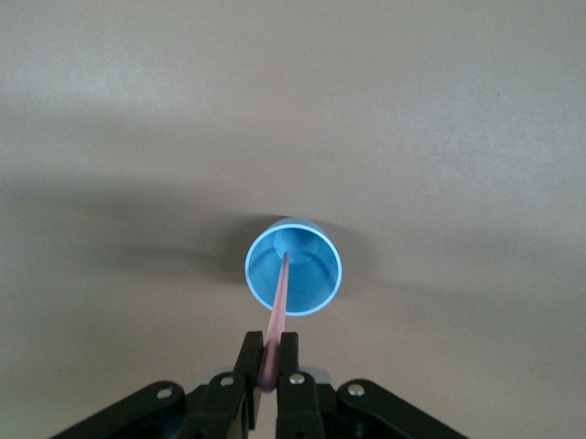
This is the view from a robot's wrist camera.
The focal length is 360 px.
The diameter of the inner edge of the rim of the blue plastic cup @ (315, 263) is 7.3 centimeters.
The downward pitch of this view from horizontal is 80°.
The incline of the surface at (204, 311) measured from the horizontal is 0°.
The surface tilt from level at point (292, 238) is 1°.
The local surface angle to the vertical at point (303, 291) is 7°.
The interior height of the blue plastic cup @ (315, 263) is 10.3 centimeters.
